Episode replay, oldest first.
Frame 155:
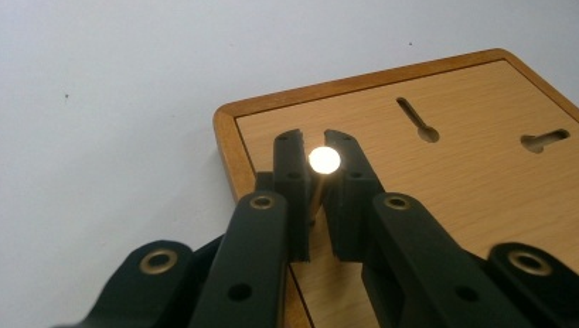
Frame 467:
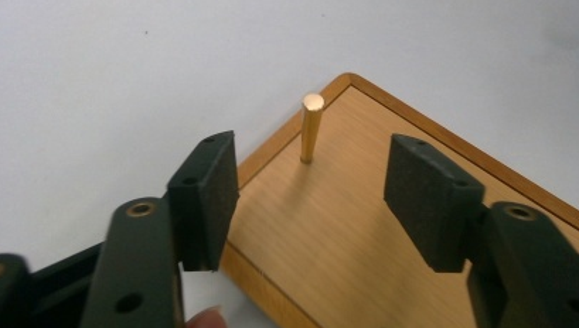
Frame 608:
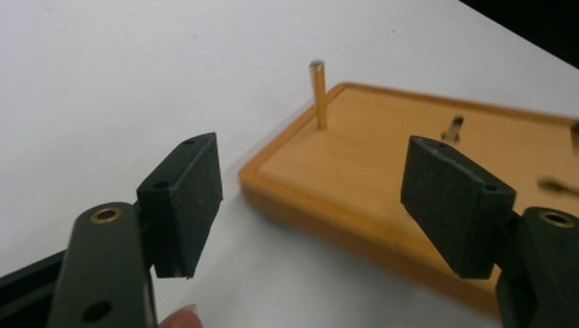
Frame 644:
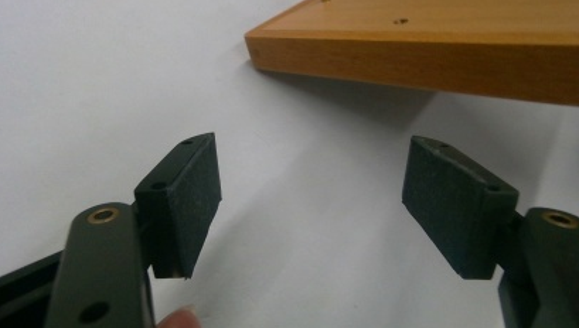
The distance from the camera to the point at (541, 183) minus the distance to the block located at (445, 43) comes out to 2.8 inches.
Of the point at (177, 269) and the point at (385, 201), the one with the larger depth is the point at (385, 201).
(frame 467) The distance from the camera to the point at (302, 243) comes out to 5.0 inches.
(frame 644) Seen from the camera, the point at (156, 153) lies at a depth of 5.7 inches.
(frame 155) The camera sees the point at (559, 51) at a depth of 8.5 inches.
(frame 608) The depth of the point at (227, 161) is 7.3 inches.
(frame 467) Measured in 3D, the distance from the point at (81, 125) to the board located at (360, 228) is 6.2 inches.
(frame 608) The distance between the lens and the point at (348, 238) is 5.8 inches.
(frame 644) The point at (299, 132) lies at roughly 6.6 inches from the camera.
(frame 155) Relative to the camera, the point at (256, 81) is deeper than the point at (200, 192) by 1.5 inches.
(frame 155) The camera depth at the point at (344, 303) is 3.4 inches.
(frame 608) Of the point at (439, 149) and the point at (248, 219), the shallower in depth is the point at (439, 149).
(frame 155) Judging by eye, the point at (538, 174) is 5.1 inches from the camera.
